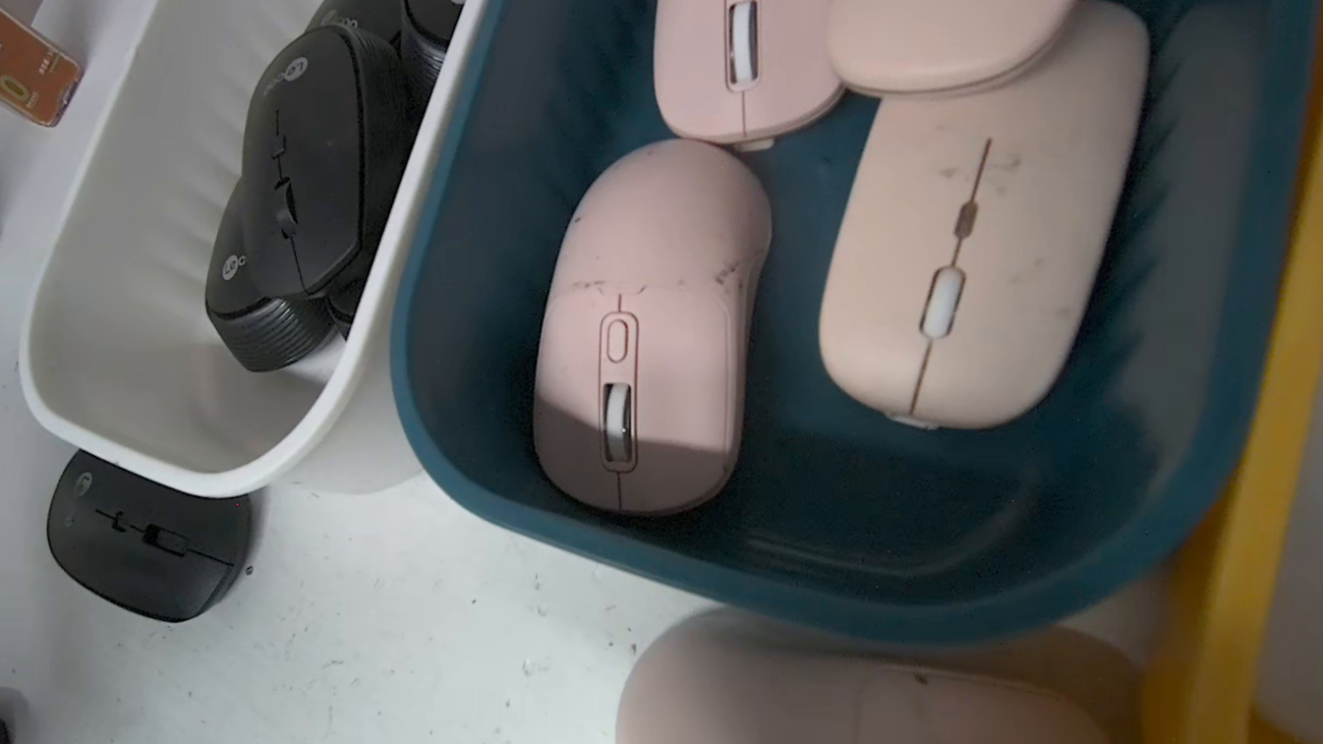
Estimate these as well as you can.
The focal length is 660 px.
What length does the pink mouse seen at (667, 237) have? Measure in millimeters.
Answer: About 99 millimetres.
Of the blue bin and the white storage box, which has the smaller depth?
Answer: The closer one is the blue bin.
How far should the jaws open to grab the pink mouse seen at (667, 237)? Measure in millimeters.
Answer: It measures about 54 millimetres.
